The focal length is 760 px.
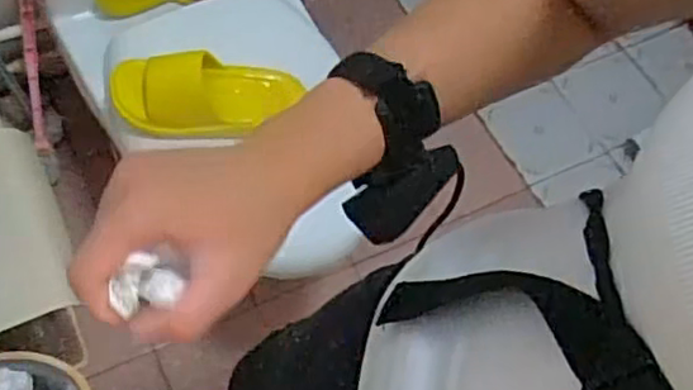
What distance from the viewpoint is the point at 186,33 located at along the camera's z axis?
1.149 meters

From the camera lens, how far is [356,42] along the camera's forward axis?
176.9 centimetres

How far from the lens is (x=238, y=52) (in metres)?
1.199

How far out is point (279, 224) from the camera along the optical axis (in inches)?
14.57

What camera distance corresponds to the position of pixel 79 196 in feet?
4.550

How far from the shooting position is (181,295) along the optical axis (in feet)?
1.168

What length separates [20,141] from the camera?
1.059m

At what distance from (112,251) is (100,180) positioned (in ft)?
3.723

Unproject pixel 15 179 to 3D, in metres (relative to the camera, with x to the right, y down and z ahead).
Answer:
(-0.474, -0.021, 1.035)

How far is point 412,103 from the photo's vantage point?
16.63 inches

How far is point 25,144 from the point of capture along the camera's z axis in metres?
1.066

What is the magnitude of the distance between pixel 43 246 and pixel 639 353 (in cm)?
85.3

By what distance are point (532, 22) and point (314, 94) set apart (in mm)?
122

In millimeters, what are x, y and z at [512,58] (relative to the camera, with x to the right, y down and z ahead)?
(87, -75, 438)

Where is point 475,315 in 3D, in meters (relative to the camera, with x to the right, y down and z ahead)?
(0.060, 0.058, 0.397)

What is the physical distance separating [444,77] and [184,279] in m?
0.182

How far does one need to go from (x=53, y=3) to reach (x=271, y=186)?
0.872m
